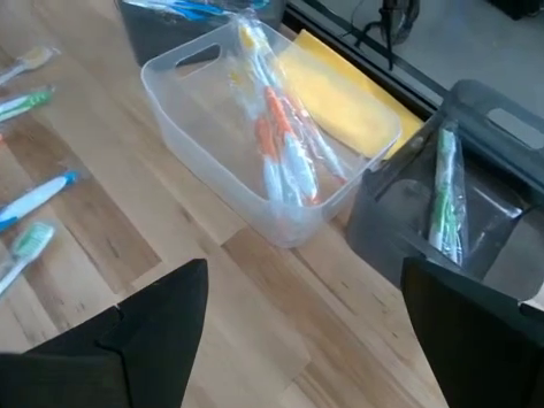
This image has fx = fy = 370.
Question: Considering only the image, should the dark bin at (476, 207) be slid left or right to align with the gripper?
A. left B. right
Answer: A. left

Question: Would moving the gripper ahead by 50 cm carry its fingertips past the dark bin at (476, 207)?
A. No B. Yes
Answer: B. Yes

